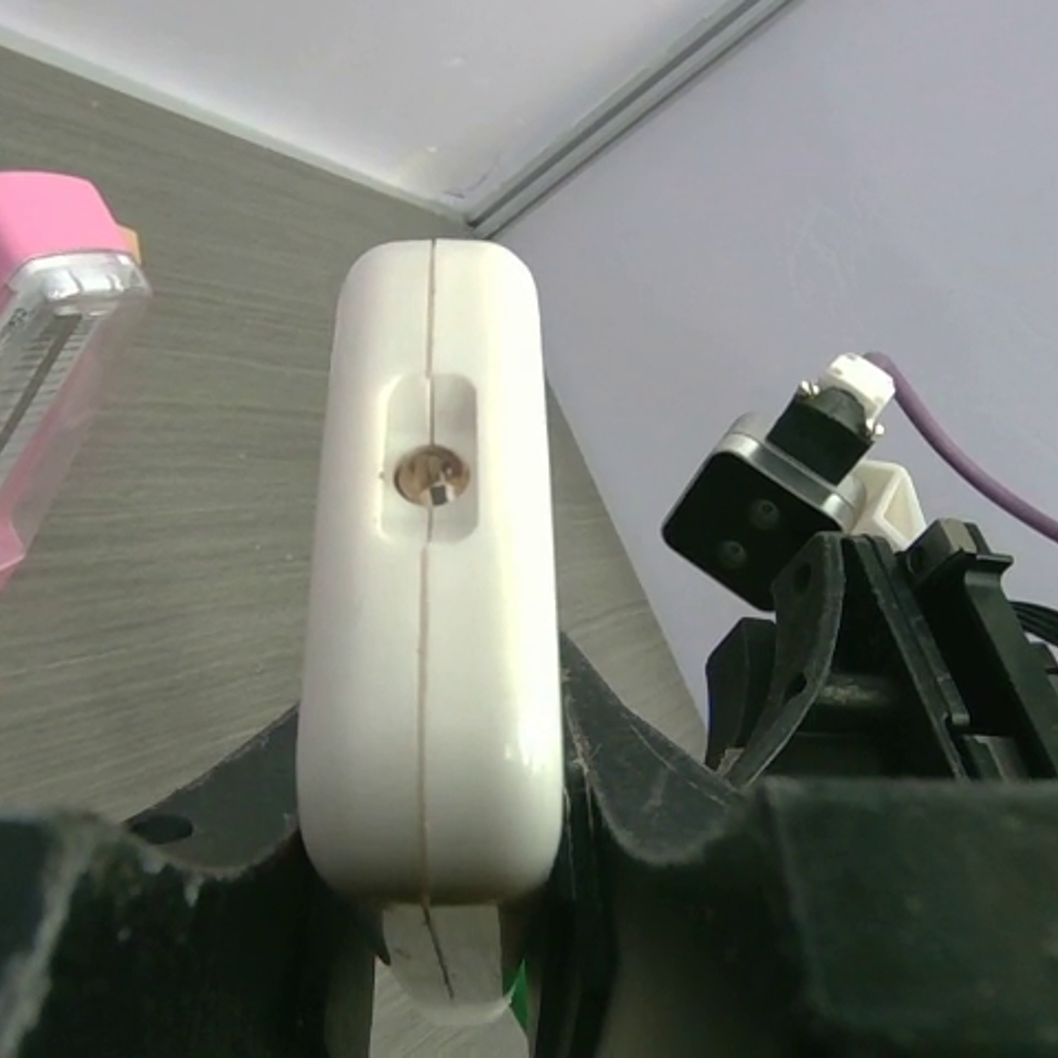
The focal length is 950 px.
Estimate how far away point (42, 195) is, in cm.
23.5
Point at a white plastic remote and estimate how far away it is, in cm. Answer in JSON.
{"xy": [428, 717], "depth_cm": 5.5}
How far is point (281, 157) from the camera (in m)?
0.727
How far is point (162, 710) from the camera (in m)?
0.428
